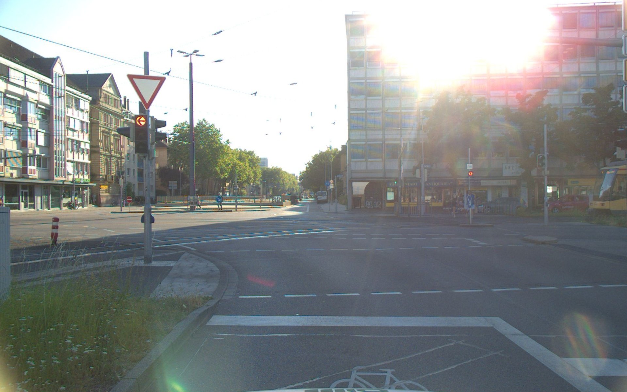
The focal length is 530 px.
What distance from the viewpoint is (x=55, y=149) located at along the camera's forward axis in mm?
69625

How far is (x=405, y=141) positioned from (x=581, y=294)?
47449mm

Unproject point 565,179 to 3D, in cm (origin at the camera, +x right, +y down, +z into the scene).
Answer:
(2516, -134, 5385)

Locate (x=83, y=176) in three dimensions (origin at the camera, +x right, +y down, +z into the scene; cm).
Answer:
(-3534, -230, 7933)

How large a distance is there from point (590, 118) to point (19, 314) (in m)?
51.1

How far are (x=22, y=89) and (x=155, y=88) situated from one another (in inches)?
2380

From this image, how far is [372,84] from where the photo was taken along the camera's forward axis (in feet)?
181

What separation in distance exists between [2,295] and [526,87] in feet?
183

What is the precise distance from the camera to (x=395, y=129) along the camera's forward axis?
181 feet

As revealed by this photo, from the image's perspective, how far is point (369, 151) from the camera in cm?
5523

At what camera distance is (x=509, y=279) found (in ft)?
31.5

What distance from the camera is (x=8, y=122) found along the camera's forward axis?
6009 cm

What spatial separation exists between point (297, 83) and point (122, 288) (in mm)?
14149

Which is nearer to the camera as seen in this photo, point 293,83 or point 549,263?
point 549,263

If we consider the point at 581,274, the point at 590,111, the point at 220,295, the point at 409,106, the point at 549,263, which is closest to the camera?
the point at 220,295

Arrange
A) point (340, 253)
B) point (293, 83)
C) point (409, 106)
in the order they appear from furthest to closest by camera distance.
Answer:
point (409, 106) > point (293, 83) > point (340, 253)

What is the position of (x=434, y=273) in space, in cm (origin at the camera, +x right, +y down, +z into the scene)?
(229, 153, 1043)

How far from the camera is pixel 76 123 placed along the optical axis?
76.5m

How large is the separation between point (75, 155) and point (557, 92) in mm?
64154

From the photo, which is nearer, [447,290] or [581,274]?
[447,290]

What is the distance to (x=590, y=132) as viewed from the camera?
47285 millimetres

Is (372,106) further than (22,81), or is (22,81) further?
(22,81)

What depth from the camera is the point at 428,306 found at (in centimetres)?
732
